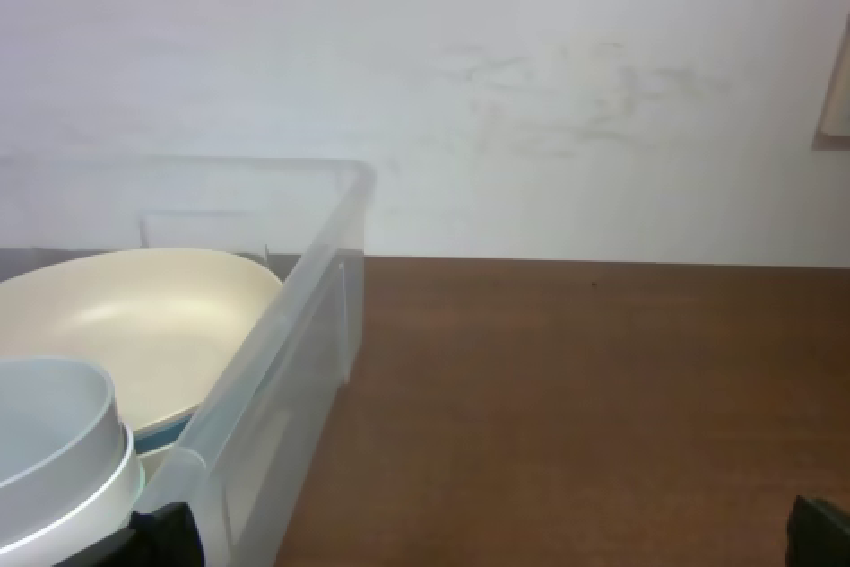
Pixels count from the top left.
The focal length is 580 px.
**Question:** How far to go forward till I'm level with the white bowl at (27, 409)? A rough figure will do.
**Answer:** Roughly 11 centimetres ahead of the tips.

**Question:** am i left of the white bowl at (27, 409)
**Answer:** no

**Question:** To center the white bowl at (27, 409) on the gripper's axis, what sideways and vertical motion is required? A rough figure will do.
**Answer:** It's 17 centimetres to the left and 5 centimetres down in the gripper's frame.

